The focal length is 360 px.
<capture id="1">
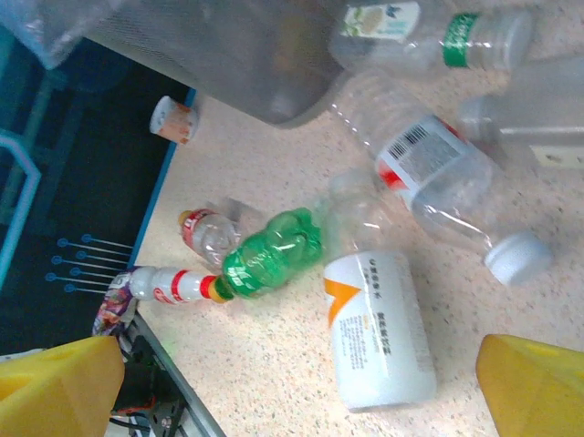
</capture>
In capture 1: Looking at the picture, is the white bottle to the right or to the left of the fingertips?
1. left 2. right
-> 2
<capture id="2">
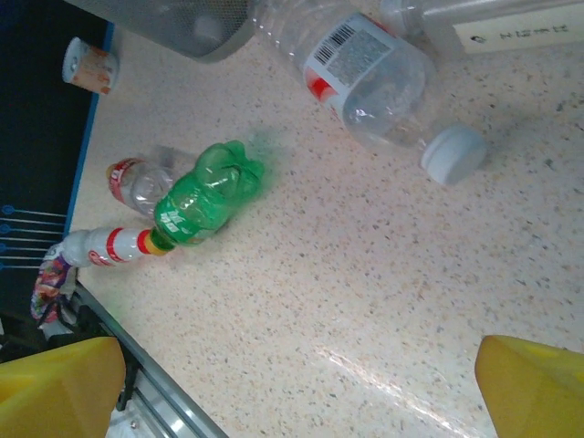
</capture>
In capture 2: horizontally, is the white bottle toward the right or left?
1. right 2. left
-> 2
